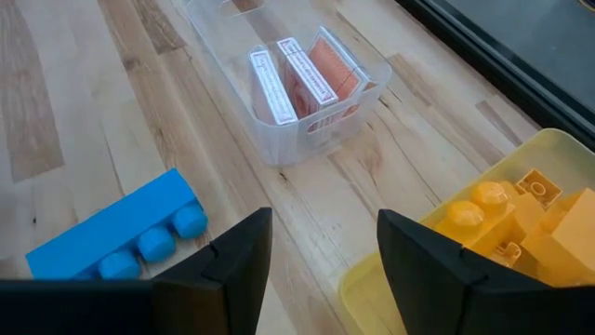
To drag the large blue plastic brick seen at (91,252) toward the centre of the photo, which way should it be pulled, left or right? right
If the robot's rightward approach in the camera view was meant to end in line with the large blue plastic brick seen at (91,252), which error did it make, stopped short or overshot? overshot
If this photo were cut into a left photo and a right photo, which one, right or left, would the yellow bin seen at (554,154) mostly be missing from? left
